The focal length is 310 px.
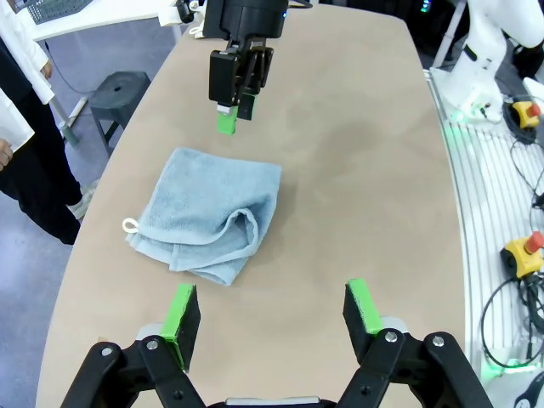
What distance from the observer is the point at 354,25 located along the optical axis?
707mm

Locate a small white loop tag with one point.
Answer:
(129, 226)

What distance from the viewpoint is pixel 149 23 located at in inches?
92.66

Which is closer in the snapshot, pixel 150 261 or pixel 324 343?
pixel 324 343

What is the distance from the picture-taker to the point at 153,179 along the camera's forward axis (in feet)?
1.546

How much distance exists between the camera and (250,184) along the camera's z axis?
458 millimetres

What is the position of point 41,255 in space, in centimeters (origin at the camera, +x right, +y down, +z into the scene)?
(-124.3, 24.9, 132.9)

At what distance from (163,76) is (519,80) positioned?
3.466 ft

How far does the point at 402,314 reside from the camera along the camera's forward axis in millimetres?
370

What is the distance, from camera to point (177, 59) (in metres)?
0.631

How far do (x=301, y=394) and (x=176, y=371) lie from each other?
0.312 m

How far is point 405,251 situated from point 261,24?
35.3 centimetres

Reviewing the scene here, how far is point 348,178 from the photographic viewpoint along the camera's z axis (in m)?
0.471

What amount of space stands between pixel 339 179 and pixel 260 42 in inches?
9.38

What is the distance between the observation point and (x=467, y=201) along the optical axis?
61.3cm

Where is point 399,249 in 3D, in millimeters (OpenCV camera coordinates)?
(185, 58, 415)

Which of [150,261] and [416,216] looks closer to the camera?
[150,261]

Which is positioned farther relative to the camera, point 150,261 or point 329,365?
point 150,261
